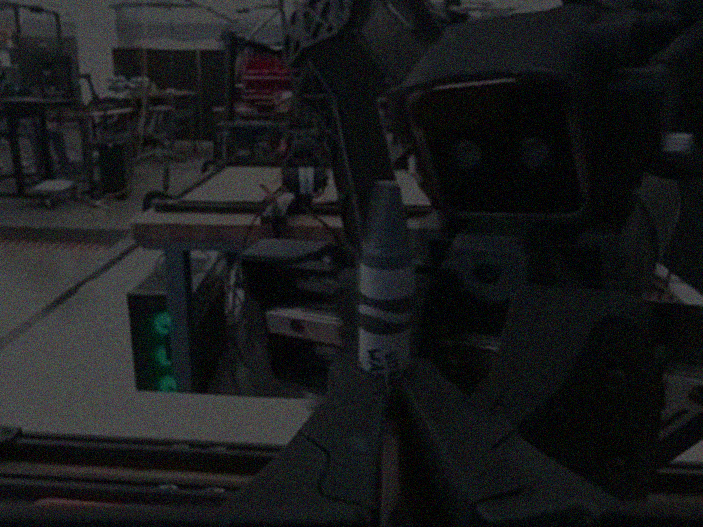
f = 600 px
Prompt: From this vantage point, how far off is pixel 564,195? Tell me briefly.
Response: It's about 0.16 metres away.

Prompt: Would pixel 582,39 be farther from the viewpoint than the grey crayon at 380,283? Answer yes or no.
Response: Yes

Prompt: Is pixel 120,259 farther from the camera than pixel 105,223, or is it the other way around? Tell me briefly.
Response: Pixel 105,223 is the more distant one.

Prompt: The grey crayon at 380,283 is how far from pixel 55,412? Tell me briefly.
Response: 0.57 metres

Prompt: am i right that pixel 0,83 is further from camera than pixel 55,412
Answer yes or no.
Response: Yes

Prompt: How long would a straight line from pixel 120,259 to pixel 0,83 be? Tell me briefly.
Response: The distance is about 2.36 metres.

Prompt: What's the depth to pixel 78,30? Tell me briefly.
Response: The camera is 5.16 metres from pixel 78,30.

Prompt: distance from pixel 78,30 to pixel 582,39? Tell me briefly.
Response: Around 5.91 metres, point to point.

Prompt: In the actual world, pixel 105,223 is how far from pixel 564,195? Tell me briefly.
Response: Approximately 4.98 metres.

